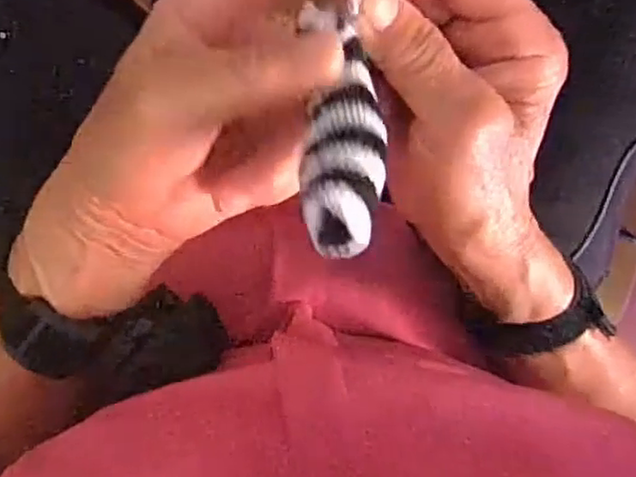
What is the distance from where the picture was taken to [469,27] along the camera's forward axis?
0.763 feet

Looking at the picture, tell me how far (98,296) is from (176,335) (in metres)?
0.042

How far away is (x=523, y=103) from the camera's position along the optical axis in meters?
0.224

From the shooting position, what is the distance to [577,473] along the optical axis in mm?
242

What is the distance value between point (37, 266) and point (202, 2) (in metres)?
0.122

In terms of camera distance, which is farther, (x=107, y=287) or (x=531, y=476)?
(x=107, y=287)

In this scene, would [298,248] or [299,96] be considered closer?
[299,96]

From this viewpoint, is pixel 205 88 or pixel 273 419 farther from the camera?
pixel 273 419

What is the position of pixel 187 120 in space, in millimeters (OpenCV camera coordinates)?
(-40, -36, 205)

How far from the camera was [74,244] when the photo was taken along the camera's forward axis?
260 millimetres

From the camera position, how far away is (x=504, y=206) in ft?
0.791

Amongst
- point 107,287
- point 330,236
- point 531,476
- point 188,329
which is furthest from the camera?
point 188,329

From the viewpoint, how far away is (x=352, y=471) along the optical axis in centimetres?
24.5

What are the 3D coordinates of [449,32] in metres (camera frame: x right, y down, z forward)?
(0.048, -0.075, 0.242)

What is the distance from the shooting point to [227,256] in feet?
1.061

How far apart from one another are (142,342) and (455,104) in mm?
169

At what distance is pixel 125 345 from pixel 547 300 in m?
0.181

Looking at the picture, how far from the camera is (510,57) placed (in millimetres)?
225

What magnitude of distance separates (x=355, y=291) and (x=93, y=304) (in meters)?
0.123

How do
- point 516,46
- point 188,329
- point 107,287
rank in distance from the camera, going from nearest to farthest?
point 516,46 < point 107,287 < point 188,329

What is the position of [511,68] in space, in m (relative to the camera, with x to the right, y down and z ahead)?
(0.065, -0.057, 0.224)

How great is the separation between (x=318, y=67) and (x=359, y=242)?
0.055 m

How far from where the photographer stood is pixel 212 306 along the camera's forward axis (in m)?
0.306
